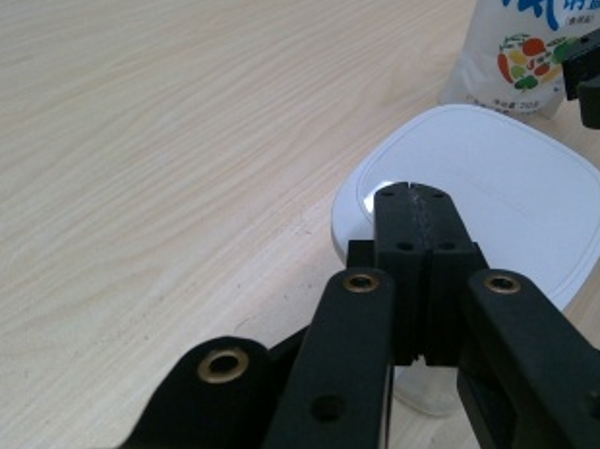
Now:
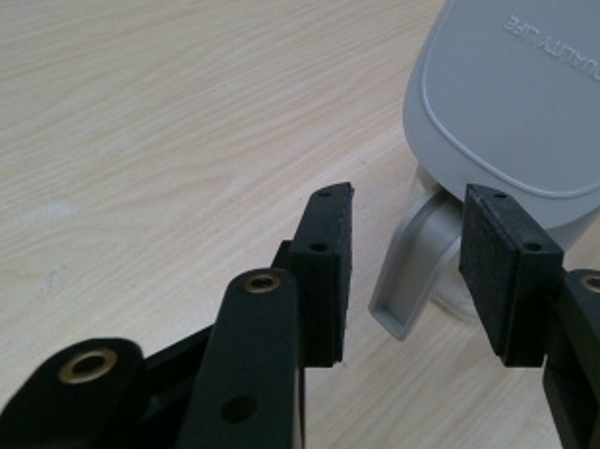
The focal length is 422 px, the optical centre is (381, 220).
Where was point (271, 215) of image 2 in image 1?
[207, 310]
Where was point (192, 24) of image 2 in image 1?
[117, 89]
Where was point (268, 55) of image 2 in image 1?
[200, 116]
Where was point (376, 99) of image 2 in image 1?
[320, 154]
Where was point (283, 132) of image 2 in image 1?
[219, 206]
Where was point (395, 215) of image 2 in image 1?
hidden
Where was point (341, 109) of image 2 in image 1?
[282, 170]
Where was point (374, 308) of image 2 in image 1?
hidden
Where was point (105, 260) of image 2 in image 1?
[14, 394]
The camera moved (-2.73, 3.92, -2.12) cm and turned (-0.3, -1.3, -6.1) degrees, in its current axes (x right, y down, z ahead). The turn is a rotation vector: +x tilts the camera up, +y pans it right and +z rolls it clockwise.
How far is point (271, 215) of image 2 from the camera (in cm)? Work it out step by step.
Same point in image 1: (207, 310)
Lens distortion: small
Corrected for the turn = (207, 310) rotated by (0.3, 1.3, 6.1) degrees = (210, 289)
Shift in y = 289 - 215 = 74 px
Pixels from centre = 289 - 220 = 69 px
Depth = (focal length × move down - pixels from centre × move ahead) / shift = (422 × 3.92 - 69 × (-2.12)) / 74 = (1654.24 - (-146.28)) / 74 = 1800.52 / 74 = 24.3 cm
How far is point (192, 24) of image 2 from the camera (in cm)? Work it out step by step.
Same point in image 1: (117, 89)
Lens distortion: small
Corrected for the turn = (117, 89) rotated by (0.3, 1.3, 6.1) degrees = (145, 62)
Shift in x = 145 - 192 = -47 px
Pixels from centre = 145 - 381 = -236 px
Depth = (focal length × move right - pixels from centre × move ahead) / shift = (422 × (-2.73) - (-236) × (-2.12)) / (-47) = (-1152.06 - 500.32) / (-47) = -1652.38 / (-47) = 35.2 cm
